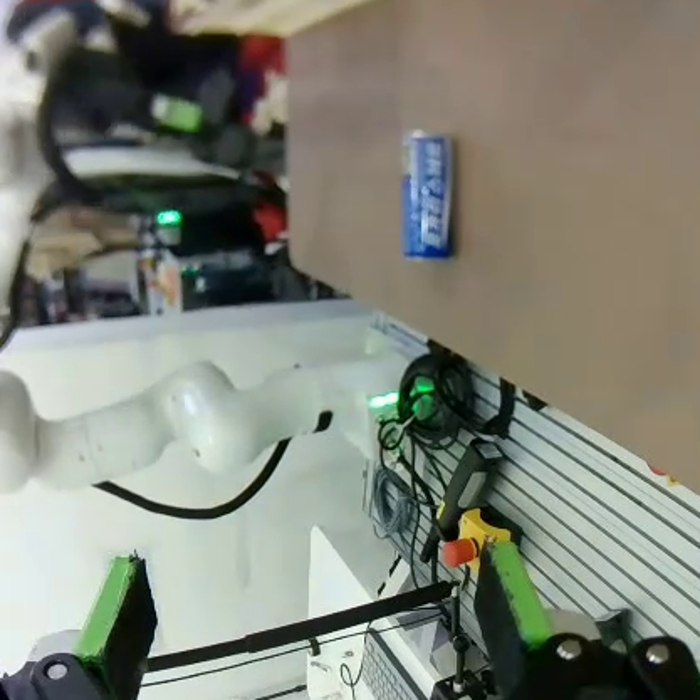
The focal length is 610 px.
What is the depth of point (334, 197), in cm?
83.2
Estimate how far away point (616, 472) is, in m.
0.581
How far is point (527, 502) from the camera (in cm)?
72.3
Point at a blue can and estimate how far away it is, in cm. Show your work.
Position in the image: (428, 151)
Edge pixels: (403, 194), (450, 194)
Size in pixels = 450 − 403 = 47 px
Real size ≈ 4.9 cm
Depth = focal length × real size / size in pixels = 610 × 4.9 / 47 = 63.6 cm
